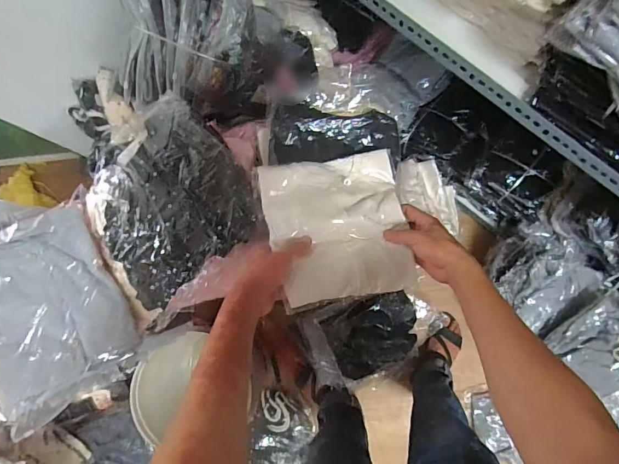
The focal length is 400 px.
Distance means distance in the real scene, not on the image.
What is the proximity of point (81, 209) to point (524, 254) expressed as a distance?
3.286 feet

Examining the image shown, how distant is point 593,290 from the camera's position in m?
0.968

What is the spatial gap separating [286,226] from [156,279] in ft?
0.668

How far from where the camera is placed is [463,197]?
1221 millimetres

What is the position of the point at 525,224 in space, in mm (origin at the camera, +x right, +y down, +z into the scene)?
(594, -22, 1058)

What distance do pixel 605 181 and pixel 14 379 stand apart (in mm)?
943

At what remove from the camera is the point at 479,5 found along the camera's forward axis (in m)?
0.633

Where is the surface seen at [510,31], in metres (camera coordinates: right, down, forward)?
(0.324, -0.323, 0.623)

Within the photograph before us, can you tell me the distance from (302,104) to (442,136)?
62.4cm

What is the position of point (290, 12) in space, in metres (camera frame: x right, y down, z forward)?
(-0.045, -0.540, 0.988)

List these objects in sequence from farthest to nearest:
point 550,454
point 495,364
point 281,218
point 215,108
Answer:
point 215,108, point 281,218, point 495,364, point 550,454

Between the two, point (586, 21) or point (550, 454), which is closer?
point (550, 454)

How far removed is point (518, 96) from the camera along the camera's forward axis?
2.152 feet

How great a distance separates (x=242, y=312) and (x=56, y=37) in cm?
70.9

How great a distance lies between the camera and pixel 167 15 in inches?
27.36

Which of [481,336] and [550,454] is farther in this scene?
[481,336]

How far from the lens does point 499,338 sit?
437 mm

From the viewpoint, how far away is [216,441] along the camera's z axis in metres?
0.380

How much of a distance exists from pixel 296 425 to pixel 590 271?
939 mm

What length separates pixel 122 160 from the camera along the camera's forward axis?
25.23 inches

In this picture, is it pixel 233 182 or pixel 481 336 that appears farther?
pixel 233 182

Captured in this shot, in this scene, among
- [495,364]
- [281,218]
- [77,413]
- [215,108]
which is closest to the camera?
[495,364]

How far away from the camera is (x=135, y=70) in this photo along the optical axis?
716 mm
